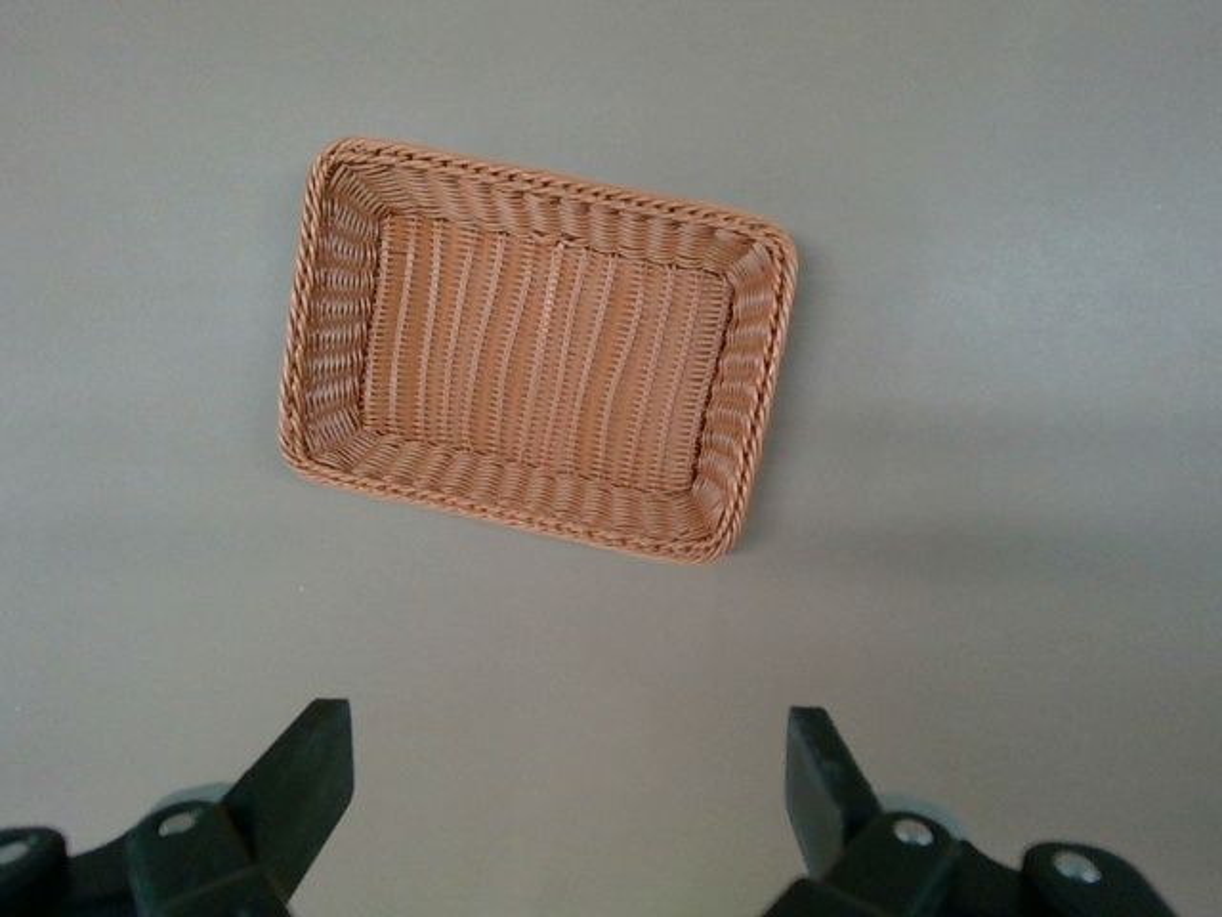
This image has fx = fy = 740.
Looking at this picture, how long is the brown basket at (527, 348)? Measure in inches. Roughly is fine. I'd guess 13 in.
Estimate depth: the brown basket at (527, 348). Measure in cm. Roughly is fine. About 57 cm.
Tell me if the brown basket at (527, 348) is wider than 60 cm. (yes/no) No.
